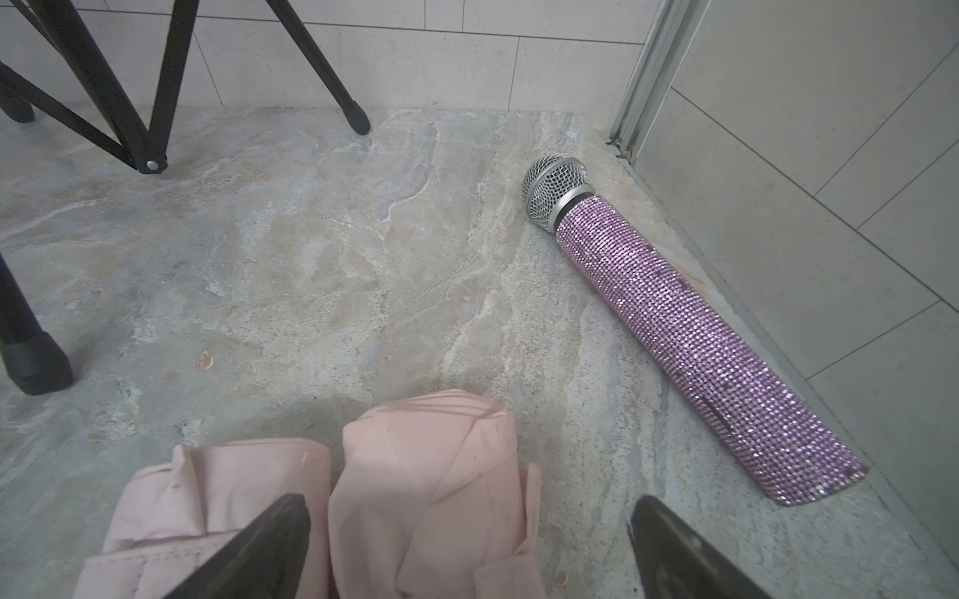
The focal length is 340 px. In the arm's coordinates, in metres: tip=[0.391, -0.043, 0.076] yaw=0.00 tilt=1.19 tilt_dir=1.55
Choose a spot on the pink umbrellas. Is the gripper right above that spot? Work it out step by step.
Pink umbrellas: at (425, 482)
Spot straight below the gripper: (456, 549)
Gap right in the picture ~ -0.013 m
Gap up in the picture ~ 0.011 m
Picture right, in the arm's axes = (cos(yaw), sin(yaw)) = (cos(0.00), sin(0.00)) = (1.000, 0.000)
Picture up, in the arm's axes = (-sin(yaw), cos(yaw)) = (0.000, 1.000)
Move = gap right * picture right + gap up * picture up = -0.013 * (1.000, 0.000) + 0.011 * (0.000, 1.000) = (-0.013, 0.011) m
New position = tip + move = (0.391, -0.043) + (-0.013, 0.011) = (0.378, -0.032) m
Distance to move = sqrt((-0.013)**2 + 0.011**2) = 0.017 m
Lined up (within 0.02 m)? 0.017 < 0.02, so yes
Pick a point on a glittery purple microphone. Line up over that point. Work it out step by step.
Glittery purple microphone: at (675, 332)
Spot straight below the gripper: (456, 549)
Gap right in the picture ~ 0.114 m
Gap up in the picture ~ 0.090 m
Picture right, in the arm's axes = (cos(yaw), sin(yaw)) = (cos(0.00), sin(0.00)) = (1.000, 0.000)
Picture up, in the arm's axes = (-sin(yaw), cos(yaw)) = (0.000, 1.000)
Move = gap right * picture right + gap up * picture up = 0.114 * (1.000, 0.000) + 0.090 * (0.000, 1.000) = (0.114, 0.090) m
New position = tip + move = (0.391, -0.043) + (0.114, 0.090) = (0.505, 0.047) m
Distance to move = sqrt(0.114**2 + 0.090**2) = 0.145 m
Lined up before moving (within 0.02 m)? 0.145 >= 0.02, so no
